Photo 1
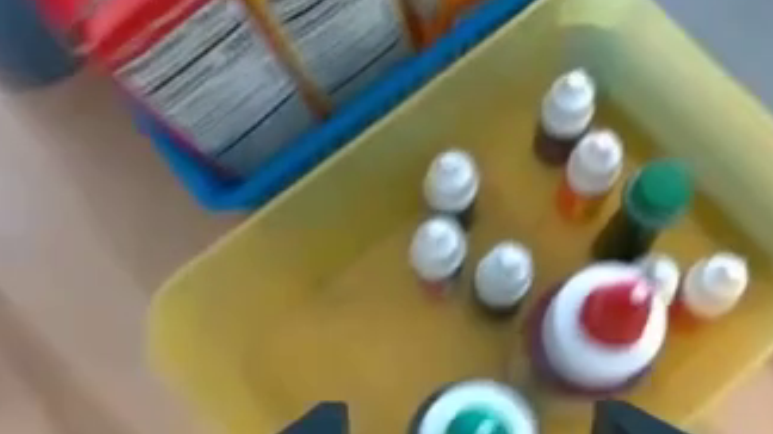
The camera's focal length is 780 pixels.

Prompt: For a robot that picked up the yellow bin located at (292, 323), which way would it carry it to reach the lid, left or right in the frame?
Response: right

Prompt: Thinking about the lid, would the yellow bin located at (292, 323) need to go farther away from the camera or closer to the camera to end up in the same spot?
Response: closer

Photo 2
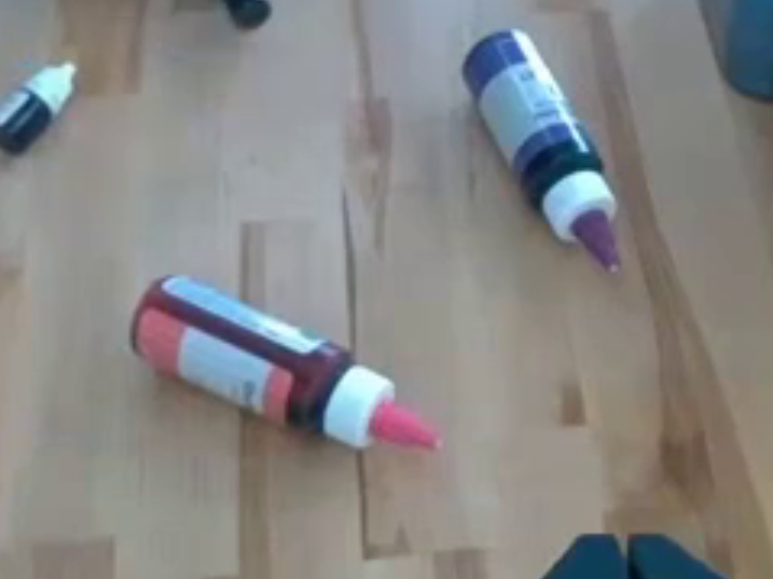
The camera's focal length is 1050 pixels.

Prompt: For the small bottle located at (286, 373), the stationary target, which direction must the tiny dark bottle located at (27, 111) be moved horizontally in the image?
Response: right

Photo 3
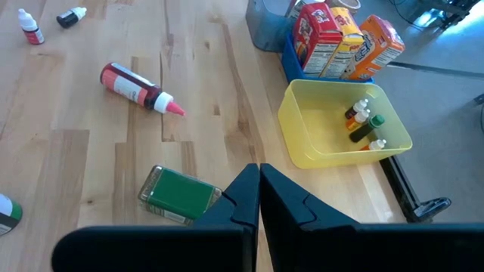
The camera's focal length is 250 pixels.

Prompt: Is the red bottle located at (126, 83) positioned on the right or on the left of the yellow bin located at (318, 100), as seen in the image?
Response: left

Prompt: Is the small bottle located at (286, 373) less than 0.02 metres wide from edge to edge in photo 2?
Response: no

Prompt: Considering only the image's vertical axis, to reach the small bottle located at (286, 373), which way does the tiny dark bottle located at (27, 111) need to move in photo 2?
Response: down

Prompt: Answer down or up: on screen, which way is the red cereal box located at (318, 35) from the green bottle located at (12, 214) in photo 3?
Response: up

